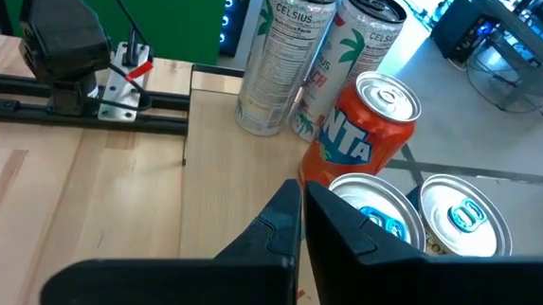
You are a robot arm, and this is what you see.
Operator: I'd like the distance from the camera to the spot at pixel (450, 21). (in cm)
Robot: About 288.9 cm
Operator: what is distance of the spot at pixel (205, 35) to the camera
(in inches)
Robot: About 56.8 in
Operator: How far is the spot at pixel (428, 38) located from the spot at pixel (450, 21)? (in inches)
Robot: About 10.3 in
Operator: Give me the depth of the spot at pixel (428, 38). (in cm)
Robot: About 311.2 cm
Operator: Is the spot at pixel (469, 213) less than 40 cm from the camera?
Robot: Yes
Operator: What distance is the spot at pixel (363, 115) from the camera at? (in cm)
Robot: About 21.7 cm
